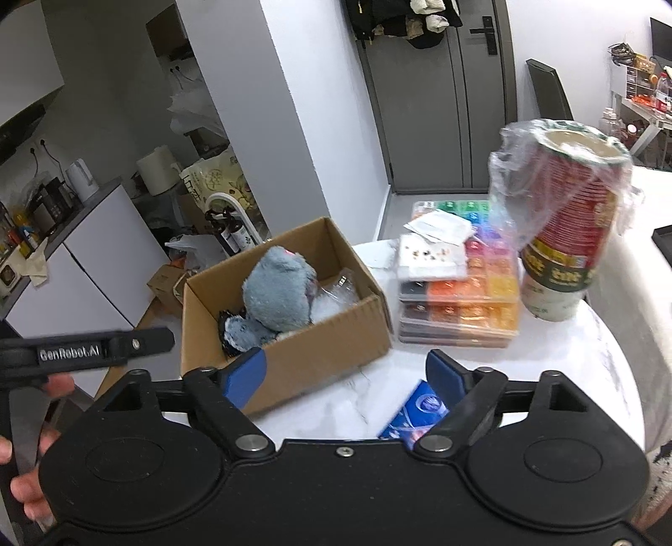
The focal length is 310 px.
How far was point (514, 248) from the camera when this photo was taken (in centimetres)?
26.5

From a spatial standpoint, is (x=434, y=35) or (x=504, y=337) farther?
(x=434, y=35)

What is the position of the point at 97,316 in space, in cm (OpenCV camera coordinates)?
(-128.0, 19.9, 124.0)

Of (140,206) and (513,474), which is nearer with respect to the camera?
(513,474)

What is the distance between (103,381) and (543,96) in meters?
2.640

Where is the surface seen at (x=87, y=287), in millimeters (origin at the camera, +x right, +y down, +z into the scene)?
(-1294, 50, 1183)

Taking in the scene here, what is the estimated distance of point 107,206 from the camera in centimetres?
126.6

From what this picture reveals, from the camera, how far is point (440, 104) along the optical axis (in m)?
1.443

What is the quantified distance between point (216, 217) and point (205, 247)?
38.2cm

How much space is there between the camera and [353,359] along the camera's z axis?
30.4 cm

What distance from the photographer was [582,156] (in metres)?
0.180

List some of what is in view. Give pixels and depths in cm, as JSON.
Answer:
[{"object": "blue packet", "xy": [415, 413], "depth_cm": 26.2}, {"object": "open cardboard box", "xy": [319, 349], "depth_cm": 28.0}, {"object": "grey plush toy", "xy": [279, 290], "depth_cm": 33.5}, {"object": "white table", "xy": [588, 357], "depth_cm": 26.3}]

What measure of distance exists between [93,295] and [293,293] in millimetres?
1510

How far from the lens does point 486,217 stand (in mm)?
383

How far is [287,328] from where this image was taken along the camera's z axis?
1.145ft

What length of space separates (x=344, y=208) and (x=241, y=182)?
1.256ft

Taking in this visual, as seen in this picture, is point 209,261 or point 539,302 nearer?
point 539,302

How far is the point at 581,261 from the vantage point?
0.798 feet
